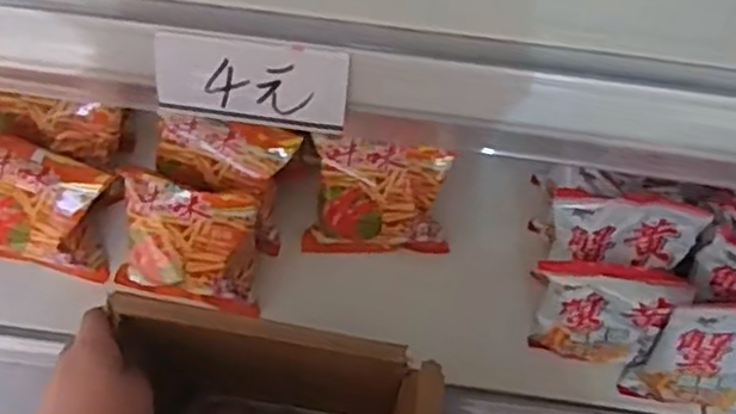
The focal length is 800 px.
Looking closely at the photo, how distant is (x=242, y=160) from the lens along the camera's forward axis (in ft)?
2.375

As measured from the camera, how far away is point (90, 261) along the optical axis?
0.770 meters

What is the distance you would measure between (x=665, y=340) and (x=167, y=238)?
0.450 meters

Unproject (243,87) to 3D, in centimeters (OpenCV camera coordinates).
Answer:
(-5.0, -4.8, 31.8)

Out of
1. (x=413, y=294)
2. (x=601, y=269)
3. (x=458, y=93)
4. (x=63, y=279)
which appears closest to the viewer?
(x=458, y=93)

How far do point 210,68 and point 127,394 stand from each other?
283mm

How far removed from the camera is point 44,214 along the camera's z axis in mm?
728

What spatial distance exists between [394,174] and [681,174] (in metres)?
0.391

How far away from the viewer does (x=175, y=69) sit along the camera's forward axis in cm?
31.6

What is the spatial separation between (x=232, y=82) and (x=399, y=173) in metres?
0.428

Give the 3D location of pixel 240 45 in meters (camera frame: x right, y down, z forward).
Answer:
(-0.050, -0.063, 0.308)

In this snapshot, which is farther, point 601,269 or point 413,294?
point 413,294

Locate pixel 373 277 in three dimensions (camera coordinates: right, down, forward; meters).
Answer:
(0.007, 0.081, 0.923)

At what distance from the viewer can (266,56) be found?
310mm

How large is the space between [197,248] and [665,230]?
41.5 cm

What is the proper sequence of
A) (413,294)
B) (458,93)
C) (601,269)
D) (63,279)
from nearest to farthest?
(458,93)
(601,269)
(63,279)
(413,294)

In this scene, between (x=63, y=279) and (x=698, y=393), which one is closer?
(x=698, y=393)

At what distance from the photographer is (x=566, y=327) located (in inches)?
28.47

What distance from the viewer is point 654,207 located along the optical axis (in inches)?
27.71

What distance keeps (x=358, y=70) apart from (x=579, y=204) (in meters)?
0.451

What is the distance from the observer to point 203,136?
725mm

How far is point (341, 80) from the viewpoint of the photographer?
12.24 inches

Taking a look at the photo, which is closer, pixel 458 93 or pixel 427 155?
pixel 458 93
